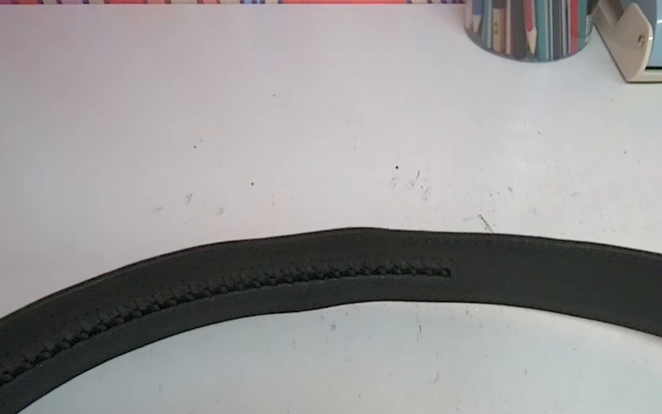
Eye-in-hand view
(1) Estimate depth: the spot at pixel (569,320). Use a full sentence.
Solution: Relative to the camera, the spot at pixel (569,320) sits at a depth of 7.7 inches.
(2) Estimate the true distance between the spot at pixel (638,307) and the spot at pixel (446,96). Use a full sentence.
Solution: The distance of the spot at pixel (638,307) from the spot at pixel (446,96) is about 6.7 inches.
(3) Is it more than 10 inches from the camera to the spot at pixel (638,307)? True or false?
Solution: false
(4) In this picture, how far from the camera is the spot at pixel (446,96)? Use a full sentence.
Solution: Relative to the camera, the spot at pixel (446,96) sits at a depth of 12.2 inches.
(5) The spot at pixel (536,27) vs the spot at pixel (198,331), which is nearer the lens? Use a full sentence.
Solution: Out of the spot at pixel (536,27) and the spot at pixel (198,331), closest to the camera is the spot at pixel (198,331).
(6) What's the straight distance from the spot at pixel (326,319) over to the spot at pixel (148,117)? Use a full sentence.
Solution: The 3D distance between the spot at pixel (326,319) and the spot at pixel (148,117) comes to 6.6 inches.
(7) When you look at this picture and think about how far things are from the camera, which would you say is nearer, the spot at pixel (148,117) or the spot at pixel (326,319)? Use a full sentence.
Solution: Of the spot at pixel (148,117) and the spot at pixel (326,319), the shallower in depth is the spot at pixel (326,319).
